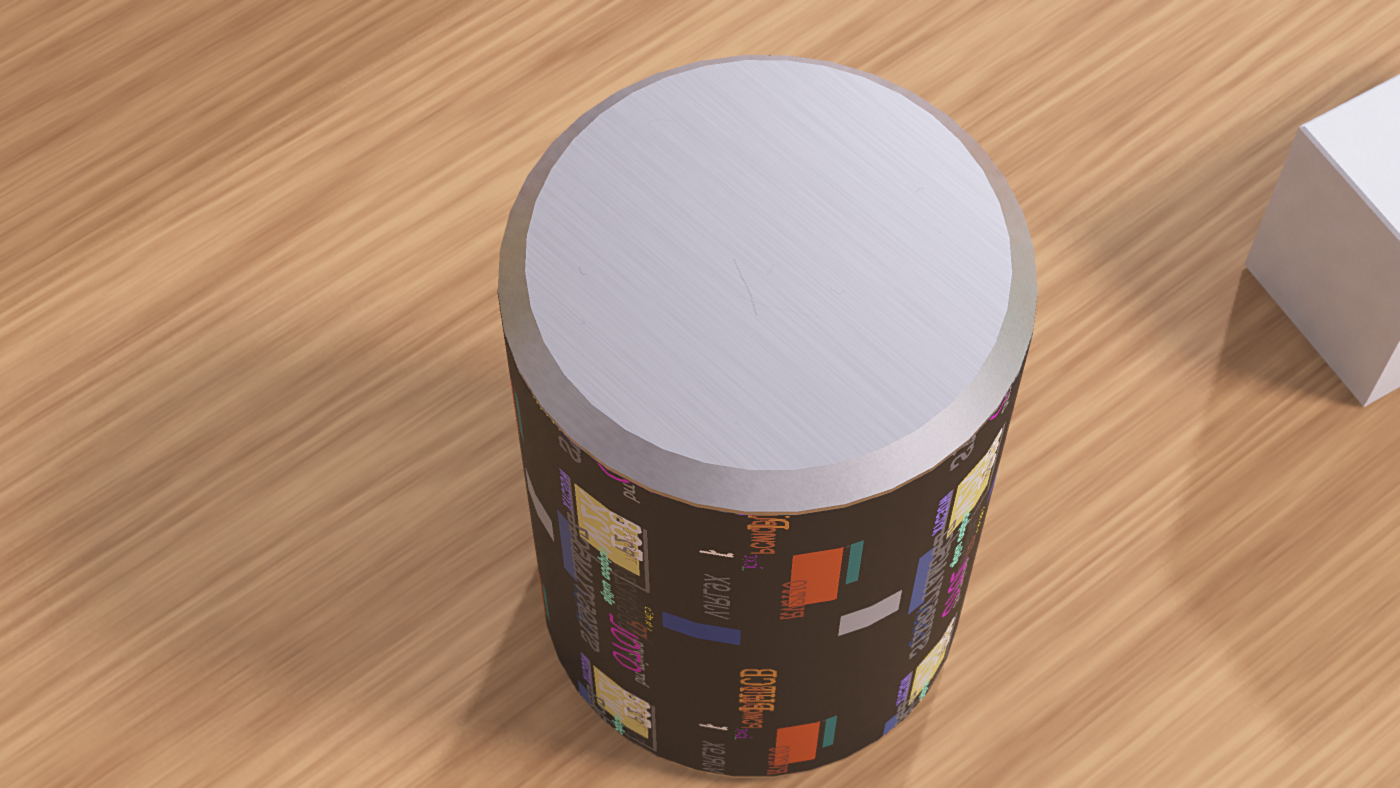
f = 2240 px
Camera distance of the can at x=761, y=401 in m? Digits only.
0.292
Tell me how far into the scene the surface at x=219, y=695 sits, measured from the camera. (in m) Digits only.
0.389
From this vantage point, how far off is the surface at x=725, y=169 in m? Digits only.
0.310
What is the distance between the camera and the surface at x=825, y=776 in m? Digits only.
0.382
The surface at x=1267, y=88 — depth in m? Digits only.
0.453
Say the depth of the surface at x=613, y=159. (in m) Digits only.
0.311
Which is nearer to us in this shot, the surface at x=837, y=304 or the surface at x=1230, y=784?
surface at x=837, y=304
